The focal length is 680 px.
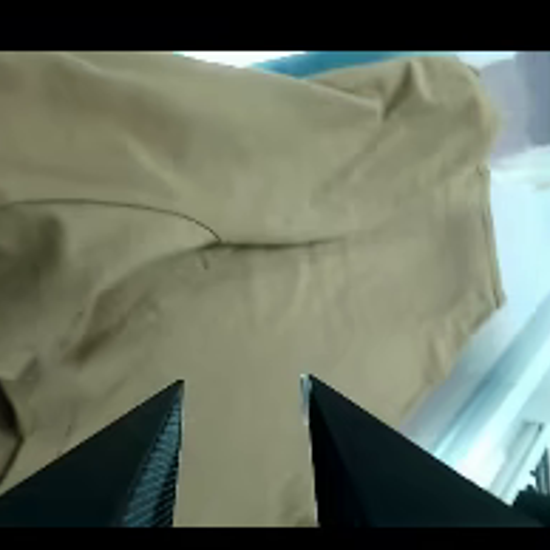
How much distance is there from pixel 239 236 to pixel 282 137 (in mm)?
84

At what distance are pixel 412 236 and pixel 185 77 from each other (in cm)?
31.0

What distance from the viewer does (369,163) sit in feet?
1.851

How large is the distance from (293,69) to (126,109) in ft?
0.555

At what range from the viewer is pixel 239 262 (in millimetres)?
439

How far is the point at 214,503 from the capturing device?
1.389 feet

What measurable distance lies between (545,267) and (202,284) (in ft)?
2.358

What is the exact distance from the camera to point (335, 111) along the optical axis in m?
0.518

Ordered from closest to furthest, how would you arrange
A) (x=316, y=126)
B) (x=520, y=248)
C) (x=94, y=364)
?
(x=94, y=364), (x=316, y=126), (x=520, y=248)

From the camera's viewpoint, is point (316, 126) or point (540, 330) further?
point (540, 330)

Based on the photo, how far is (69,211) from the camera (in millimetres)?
325

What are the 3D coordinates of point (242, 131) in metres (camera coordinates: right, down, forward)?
(-0.021, -0.091, 0.435)

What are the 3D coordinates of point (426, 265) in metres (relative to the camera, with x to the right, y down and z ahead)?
(0.145, -0.009, 0.661)

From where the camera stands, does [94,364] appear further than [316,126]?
No

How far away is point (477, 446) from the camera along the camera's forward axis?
78.0 cm

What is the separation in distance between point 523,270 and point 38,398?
74.4cm

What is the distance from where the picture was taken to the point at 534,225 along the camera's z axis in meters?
0.942

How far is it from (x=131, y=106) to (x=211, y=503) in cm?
24.4

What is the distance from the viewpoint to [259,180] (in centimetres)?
44.9

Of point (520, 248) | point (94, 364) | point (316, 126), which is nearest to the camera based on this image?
point (94, 364)

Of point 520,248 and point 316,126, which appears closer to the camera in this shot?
point 316,126

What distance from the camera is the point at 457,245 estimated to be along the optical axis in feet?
2.356

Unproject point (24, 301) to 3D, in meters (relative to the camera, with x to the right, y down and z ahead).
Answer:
(-0.115, 0.012, 0.306)
